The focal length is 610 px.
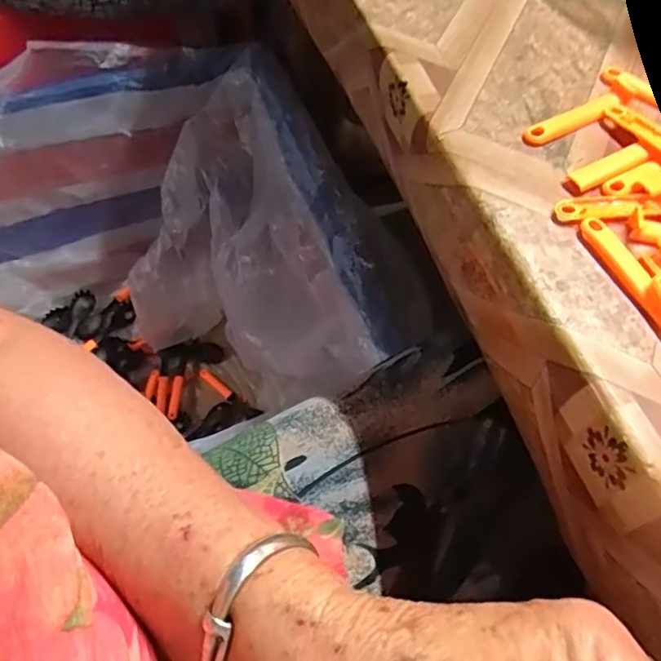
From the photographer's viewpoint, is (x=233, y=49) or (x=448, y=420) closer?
(x=448, y=420)

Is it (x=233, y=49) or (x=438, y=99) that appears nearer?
(x=438, y=99)

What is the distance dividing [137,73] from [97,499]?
0.759 m

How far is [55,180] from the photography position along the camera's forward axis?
0.925 metres

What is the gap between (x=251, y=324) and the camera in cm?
82.7

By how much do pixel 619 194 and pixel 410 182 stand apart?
133mm

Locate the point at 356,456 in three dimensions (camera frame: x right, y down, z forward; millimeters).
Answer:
(18, 91, 437)

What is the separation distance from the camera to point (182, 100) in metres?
0.872

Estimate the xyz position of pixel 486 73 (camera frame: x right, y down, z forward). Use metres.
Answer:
(0.103, -0.169, 0.399)

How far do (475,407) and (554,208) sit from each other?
0.183 m

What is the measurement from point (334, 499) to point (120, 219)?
774 mm

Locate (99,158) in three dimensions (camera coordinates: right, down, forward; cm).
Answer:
(-34.9, -25.9, 91.8)

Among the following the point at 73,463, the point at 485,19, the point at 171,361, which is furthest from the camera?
the point at 171,361

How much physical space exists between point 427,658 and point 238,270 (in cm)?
68.6

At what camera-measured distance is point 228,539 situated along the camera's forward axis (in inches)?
7.86

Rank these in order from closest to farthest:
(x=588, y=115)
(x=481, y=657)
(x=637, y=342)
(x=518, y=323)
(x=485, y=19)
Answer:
(x=481, y=657) → (x=637, y=342) → (x=518, y=323) → (x=588, y=115) → (x=485, y=19)

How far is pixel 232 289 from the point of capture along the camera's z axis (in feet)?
2.723

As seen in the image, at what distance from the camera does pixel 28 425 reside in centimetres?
22.4

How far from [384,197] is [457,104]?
0.862 meters

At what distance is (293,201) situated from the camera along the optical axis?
71.7cm

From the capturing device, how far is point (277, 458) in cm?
43.3

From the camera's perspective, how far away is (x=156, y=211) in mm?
1050

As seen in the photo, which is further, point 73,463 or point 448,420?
point 448,420
